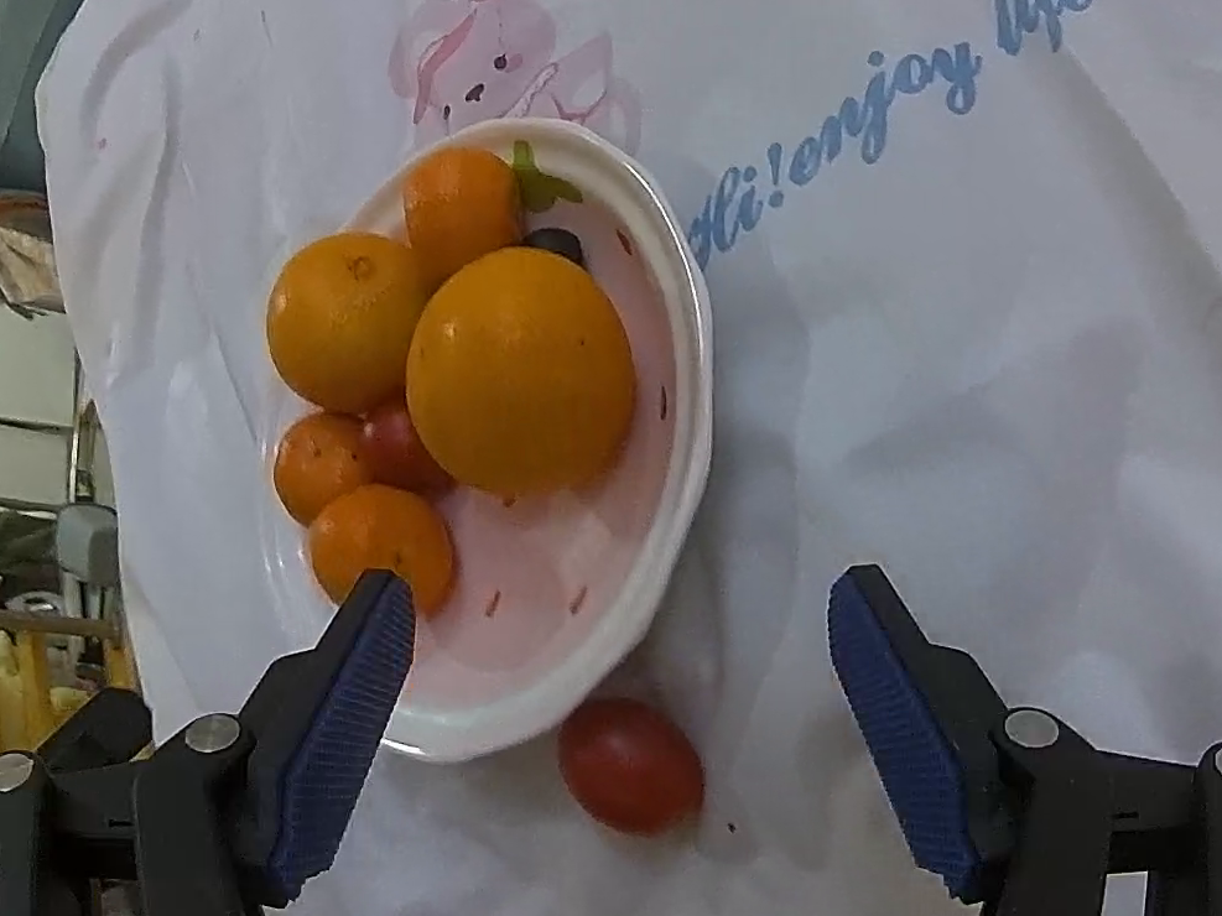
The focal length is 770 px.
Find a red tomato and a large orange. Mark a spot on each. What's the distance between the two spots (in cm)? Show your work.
Red tomato: pixel (627, 760), depth ≈ 16.5 cm
Large orange: pixel (524, 385), depth ≈ 17.6 cm
Difference across the image ≈ 9.1 cm
Depth difference = 17.6 − 16.5 = 1.1 cm
Straight-line distance = √(difference across the image² + depth difference²) = √(9.1² + 1.1²) = 9.2 cm
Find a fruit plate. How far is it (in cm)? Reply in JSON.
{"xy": [559, 587], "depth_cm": 20.7}
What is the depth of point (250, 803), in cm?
6.7
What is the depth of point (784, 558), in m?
0.16
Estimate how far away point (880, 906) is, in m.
0.13
